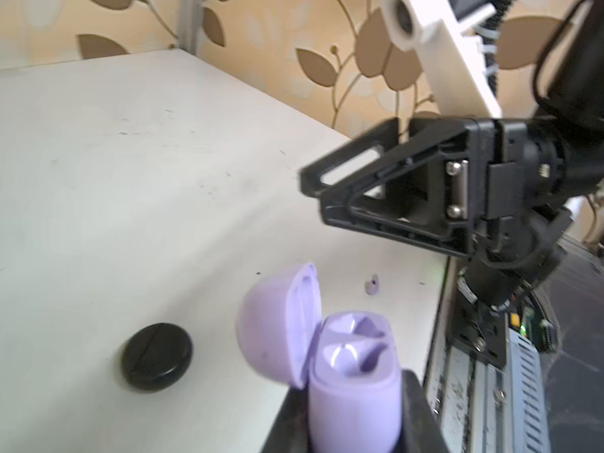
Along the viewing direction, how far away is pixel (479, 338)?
About 37.2cm.
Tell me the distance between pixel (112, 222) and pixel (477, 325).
About 42.6cm.
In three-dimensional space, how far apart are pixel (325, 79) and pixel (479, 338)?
About 58.5cm.
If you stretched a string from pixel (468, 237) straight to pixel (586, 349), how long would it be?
About 41.1cm.
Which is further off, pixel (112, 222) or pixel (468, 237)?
Pixel (112, 222).
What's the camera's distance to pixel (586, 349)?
About 40.7cm.
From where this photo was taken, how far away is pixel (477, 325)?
About 38.5cm.
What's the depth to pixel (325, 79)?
About 74.0cm.
